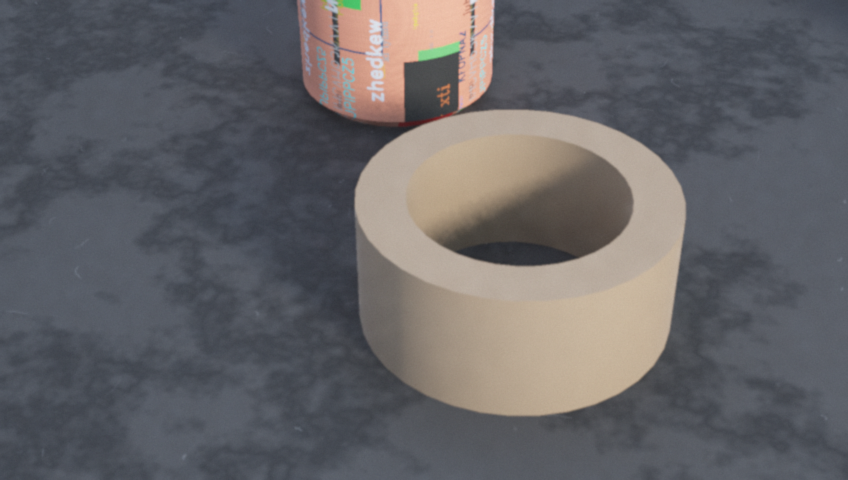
The spot at pixel (610, 305) and the spot at pixel (343, 251) differ in depth, and the closer of them is the spot at pixel (610, 305).
The actual distance between the spot at pixel (429, 263) and the spot at pixel (610, 305) is close to 0.057 meters.
From the viewpoint of this photo, the spot at pixel (135, 295) is 0.470 meters away.
Looking at the spot at pixel (620, 206) and the spot at pixel (413, 118), the camera sits closer to the spot at pixel (620, 206).
